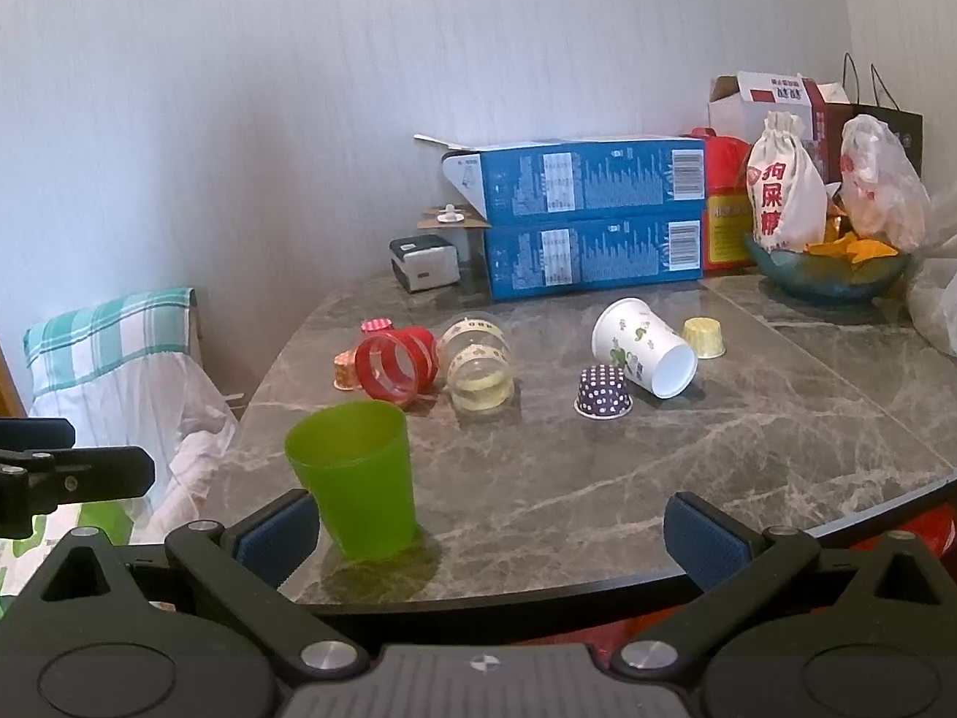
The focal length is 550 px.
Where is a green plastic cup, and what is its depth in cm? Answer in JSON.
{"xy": [362, 497], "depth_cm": 28.7}
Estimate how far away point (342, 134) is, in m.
0.849
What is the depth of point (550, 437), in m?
0.415
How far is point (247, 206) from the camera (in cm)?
87.8
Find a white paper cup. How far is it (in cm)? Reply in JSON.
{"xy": [630, 338], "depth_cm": 44.7}
